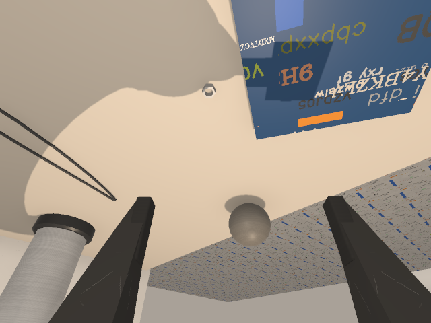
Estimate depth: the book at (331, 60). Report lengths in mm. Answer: 150 millimetres
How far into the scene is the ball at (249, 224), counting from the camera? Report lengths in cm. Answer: 27.6 centimetres
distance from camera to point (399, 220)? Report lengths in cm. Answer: 212.5 centimetres
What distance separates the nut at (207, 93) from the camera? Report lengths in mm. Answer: 184 millimetres
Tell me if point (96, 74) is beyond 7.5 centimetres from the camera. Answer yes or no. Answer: yes
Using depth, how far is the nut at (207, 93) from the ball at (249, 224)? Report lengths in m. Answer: 0.170 metres
